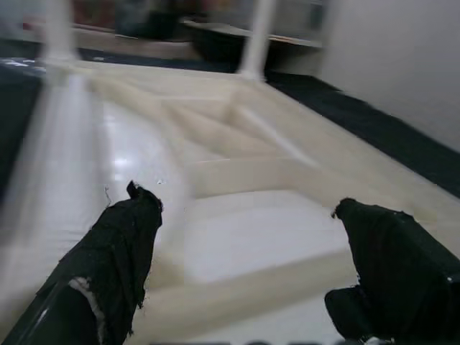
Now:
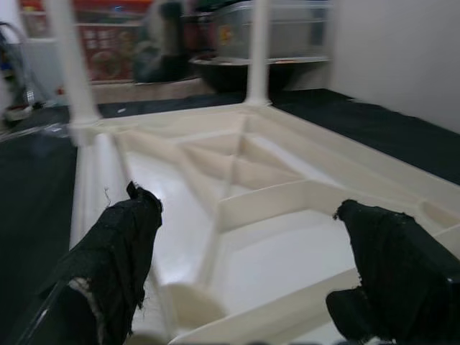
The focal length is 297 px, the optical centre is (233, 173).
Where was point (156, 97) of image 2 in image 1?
[136, 53]
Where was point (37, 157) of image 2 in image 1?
[1, 91]
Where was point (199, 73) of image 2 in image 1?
[188, 37]
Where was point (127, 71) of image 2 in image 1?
[107, 18]
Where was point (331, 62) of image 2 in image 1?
[325, 50]
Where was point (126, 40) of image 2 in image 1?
out of view
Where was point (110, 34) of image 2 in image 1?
out of view
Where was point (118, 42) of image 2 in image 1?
out of view
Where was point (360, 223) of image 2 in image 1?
on the gripper
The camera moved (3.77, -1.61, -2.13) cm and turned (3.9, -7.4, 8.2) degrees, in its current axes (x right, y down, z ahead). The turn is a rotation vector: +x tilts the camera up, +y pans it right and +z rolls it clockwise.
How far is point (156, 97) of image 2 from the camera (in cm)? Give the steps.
In image 1: (136, 53)
Lens distortion: small
Corrected for the turn = (136, 53) rotated by (-3.9, 7.4, -8.2) degrees = (165, 91)
Parallax in x = 165 − 156 = 9 px, too small to triangulate
Depth by eye ≈ 107.7 cm
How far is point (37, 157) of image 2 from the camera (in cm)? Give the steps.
In image 1: (1, 91)
Lens distortion: small
Corrected for the turn = (1, 91) rotated by (-3.9, 7.4, -8.2) degrees = (53, 146)
Parallax in x = 53 − 37 = 16 px
Pixels from centre = 53 − 233 = -180 px
Depth = (focal length × move right − pixels from centre × move ahead) / parallax = (297 × 3.77 − (-180) × (-2.13)) / 16 = (1119.69 − 383.4) / 16 = 736.29 / 16 = 46.0 cm
